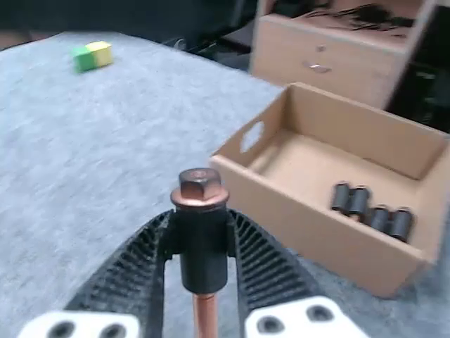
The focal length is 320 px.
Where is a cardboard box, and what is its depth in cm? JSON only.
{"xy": [322, 139], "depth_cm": 40.9}
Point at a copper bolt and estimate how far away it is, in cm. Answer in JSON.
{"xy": [205, 303], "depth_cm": 13.5}
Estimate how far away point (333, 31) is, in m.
1.02
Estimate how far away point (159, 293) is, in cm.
9.5
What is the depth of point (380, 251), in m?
0.23
